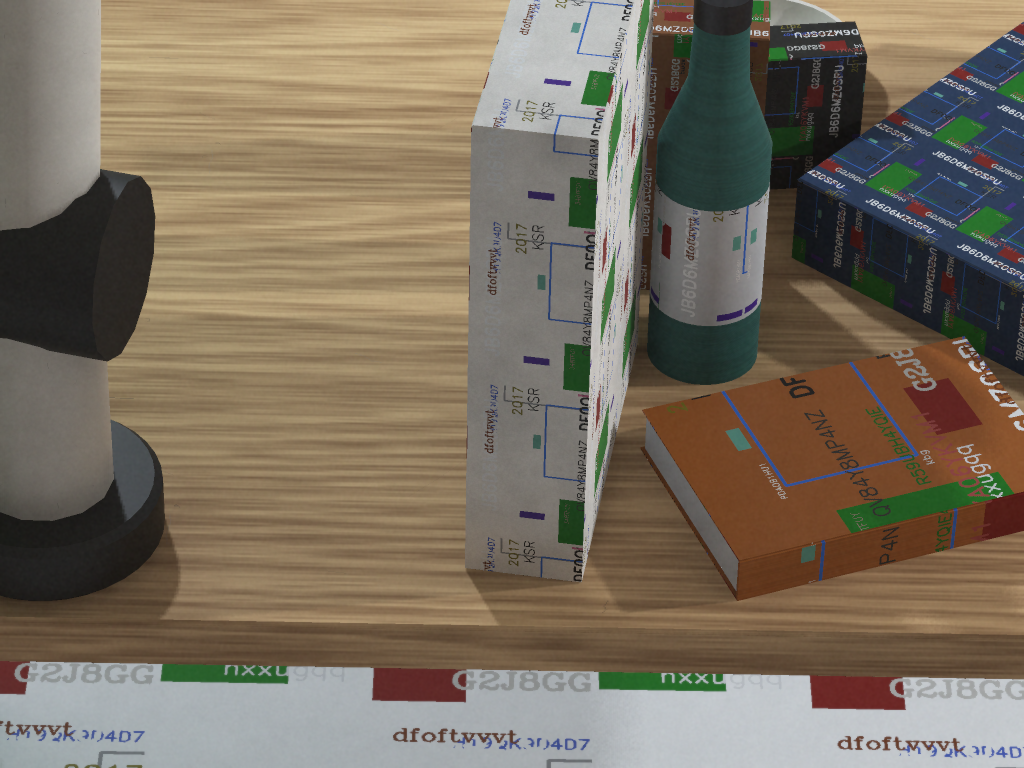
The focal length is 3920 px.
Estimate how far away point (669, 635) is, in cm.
195.1
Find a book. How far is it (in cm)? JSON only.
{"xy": [844, 466], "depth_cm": 201.1}
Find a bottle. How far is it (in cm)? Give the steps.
Position in the image: (710, 208)
Endpoints: (655, 188), (768, 194)
Apparent size = sqrt((768 - 655)**2 + (194 - 188)**2) = 113 px
Physical size ~ 5.9 cm
Depth = focal length * physical size / apparent size = 3920 * 5.9 / 113 = 204.7 cm
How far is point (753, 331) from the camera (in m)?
2.10
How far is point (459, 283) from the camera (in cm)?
217.1
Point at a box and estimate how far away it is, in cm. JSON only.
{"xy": [553, 276], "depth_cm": 186.0}
